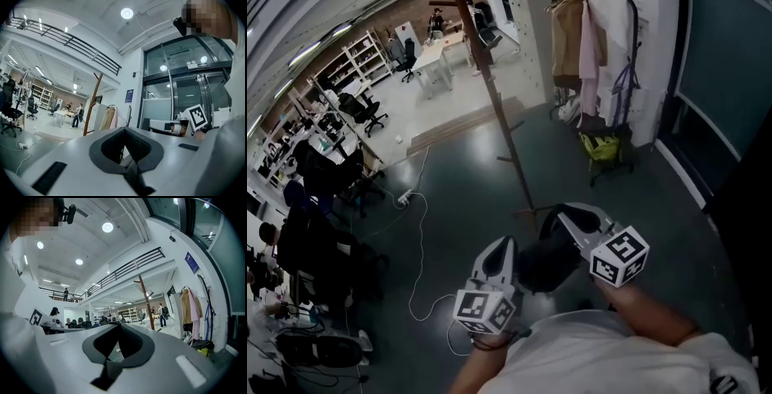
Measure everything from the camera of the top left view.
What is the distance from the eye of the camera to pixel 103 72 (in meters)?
2.228

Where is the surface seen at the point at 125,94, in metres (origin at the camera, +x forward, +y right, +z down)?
(2.228, 0.118, -0.119)

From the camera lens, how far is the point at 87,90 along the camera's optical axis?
15.726ft

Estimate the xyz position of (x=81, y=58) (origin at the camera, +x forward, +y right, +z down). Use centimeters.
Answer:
(164.1, -139.2, -133.1)

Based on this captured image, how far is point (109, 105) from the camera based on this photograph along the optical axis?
2083mm

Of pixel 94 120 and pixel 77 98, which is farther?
pixel 77 98

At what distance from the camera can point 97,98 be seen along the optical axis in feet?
17.335

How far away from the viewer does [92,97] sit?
633 mm

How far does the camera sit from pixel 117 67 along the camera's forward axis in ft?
9.913

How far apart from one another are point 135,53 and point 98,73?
6.698 ft

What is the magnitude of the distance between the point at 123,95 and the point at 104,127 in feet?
4.300

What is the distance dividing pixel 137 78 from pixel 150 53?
1.800 meters

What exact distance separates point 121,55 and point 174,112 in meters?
3.973

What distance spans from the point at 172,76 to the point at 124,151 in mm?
2673

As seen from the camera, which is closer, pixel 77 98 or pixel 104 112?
pixel 104 112

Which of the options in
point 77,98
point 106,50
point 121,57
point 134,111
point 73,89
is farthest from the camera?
point 77,98

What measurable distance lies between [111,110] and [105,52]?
2842mm

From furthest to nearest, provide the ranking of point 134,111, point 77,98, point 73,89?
point 77,98 → point 73,89 → point 134,111

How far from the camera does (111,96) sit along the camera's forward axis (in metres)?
2.897

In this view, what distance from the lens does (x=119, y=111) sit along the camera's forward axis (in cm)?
157.7

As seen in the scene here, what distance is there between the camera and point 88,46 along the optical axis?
2.020 metres

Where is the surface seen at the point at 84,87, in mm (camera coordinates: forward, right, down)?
(4144, -2820, -785)

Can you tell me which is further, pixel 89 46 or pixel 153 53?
pixel 153 53
